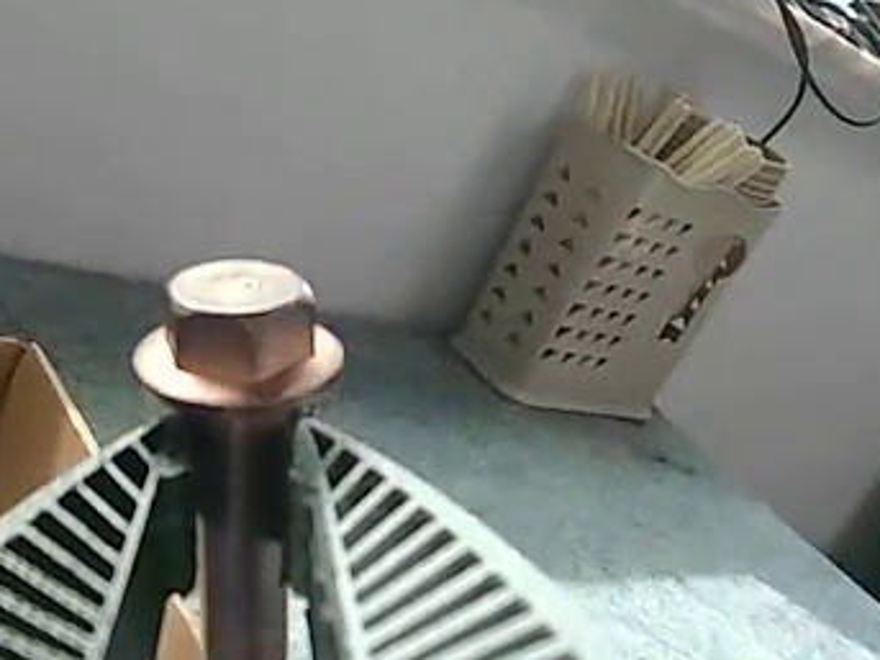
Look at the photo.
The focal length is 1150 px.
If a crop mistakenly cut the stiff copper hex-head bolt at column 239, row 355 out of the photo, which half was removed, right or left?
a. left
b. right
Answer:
a
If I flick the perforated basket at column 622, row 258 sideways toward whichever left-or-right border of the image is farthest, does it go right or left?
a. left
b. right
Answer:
a
